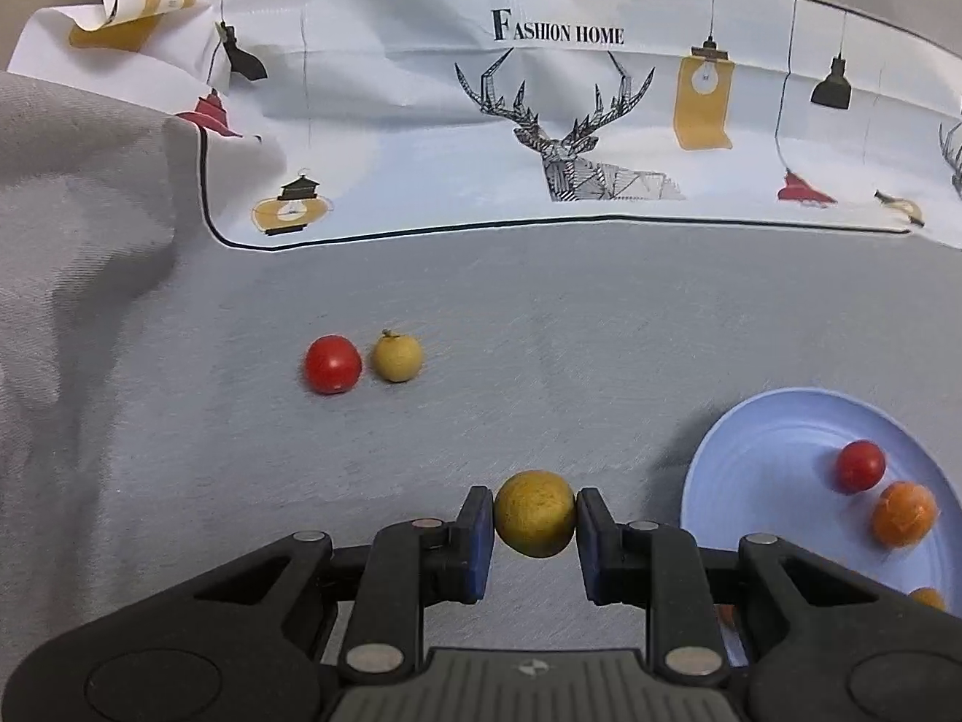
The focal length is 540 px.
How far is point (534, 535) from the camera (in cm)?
13.3
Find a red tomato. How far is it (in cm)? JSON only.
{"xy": [862, 462], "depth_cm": 27.0}
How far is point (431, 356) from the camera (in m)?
0.31
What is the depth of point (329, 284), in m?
0.34
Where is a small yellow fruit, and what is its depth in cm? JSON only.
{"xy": [534, 501], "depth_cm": 13.6}
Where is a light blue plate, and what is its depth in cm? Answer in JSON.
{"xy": [761, 469], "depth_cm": 28.2}
